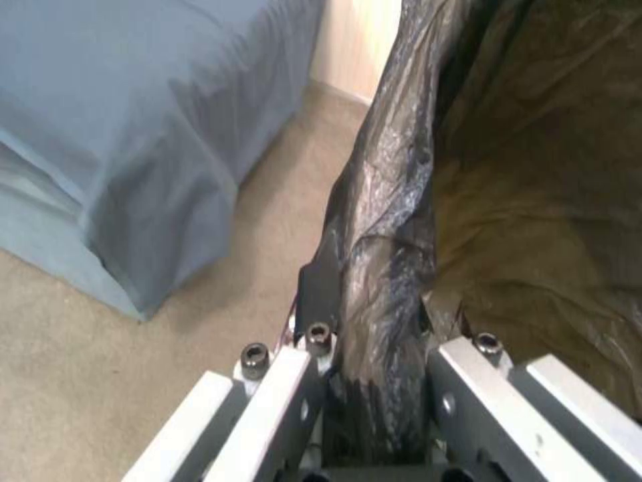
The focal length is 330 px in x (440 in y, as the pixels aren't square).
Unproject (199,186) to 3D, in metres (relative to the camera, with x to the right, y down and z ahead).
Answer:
(-0.139, -0.053, 0.382)

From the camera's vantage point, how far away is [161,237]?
0.36 meters

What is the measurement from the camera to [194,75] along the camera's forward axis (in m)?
0.37

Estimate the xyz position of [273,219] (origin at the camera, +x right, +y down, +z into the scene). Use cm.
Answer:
(-9.2, -4.2, 66.7)

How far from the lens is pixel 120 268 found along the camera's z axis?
33.1cm

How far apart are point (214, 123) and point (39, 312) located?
1.115 feet

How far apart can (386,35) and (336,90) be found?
0.19 metres

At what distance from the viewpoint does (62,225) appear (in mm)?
409

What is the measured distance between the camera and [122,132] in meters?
0.30

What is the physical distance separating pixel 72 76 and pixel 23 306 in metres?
0.31

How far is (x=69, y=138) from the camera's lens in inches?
11.25

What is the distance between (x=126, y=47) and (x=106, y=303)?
0.951 feet

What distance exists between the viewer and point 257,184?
0.71 meters

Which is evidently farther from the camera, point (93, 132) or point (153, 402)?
point (153, 402)

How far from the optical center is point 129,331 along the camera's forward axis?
1.604ft

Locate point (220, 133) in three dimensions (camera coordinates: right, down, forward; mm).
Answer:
(-126, -108, 418)

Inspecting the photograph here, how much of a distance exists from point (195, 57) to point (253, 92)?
121 mm

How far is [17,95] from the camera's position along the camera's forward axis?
289 millimetres

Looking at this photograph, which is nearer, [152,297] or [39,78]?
[39,78]

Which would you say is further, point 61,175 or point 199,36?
point 199,36

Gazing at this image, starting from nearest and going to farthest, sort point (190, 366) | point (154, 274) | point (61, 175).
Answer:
point (61, 175)
point (154, 274)
point (190, 366)

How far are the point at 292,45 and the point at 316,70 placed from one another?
38.3 centimetres

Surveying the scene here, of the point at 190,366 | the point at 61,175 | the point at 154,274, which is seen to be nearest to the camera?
the point at 61,175
